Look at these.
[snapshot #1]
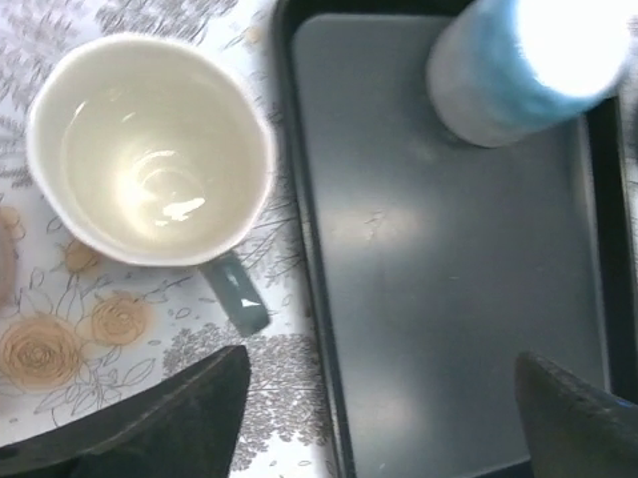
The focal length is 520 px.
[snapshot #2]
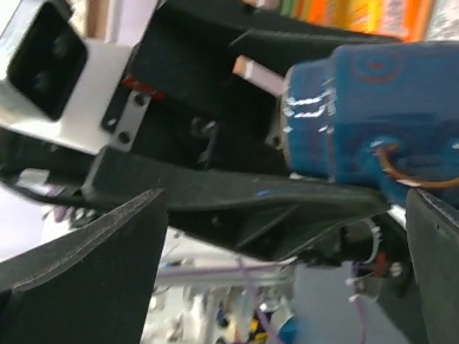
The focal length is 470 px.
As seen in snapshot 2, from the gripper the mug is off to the right.
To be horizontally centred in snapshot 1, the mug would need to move right.
